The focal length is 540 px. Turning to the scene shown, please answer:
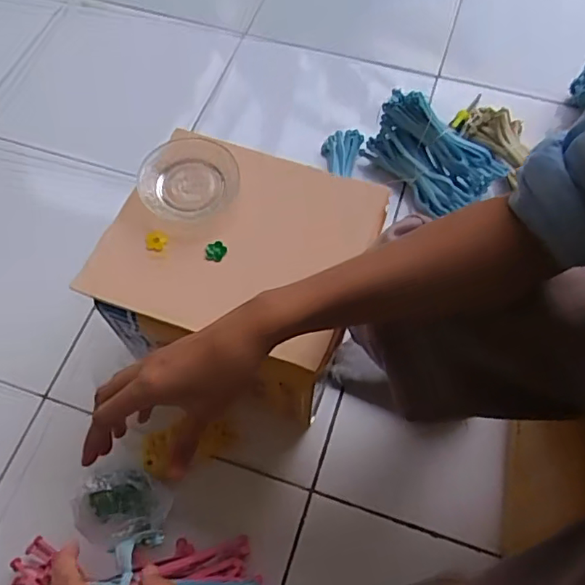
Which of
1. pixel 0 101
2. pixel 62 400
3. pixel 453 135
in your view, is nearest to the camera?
pixel 62 400

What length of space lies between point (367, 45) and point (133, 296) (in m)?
1.412

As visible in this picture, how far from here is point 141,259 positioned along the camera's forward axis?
0.581 m

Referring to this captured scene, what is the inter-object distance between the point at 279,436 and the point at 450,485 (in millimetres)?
229

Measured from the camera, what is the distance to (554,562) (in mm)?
396

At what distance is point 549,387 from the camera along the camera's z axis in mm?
432

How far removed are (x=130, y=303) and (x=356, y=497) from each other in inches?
15.13

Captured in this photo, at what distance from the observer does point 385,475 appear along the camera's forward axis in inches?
27.93

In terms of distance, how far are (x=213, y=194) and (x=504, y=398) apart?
1.210ft

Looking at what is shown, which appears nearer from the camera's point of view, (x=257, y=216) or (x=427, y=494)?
(x=257, y=216)

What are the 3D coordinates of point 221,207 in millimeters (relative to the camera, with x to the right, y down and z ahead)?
(-79, -95, 604)

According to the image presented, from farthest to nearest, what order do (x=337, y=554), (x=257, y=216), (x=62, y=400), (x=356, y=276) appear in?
(x=62, y=400), (x=337, y=554), (x=257, y=216), (x=356, y=276)

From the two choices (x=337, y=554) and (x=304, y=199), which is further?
(x=337, y=554)

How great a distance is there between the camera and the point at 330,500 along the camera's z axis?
0.707 meters

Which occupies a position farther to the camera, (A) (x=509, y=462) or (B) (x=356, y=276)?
(A) (x=509, y=462)

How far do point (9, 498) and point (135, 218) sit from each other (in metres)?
0.419

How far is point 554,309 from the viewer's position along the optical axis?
15.05 inches

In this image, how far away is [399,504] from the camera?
0.701m

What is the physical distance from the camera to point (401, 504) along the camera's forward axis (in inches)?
27.57

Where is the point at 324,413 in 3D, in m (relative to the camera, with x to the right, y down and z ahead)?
(0.044, 0.165, 0.745)

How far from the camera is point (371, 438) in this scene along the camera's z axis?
72.2 cm

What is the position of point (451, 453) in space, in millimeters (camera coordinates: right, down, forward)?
(206, 209, 705)

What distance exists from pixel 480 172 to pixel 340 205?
34.2cm
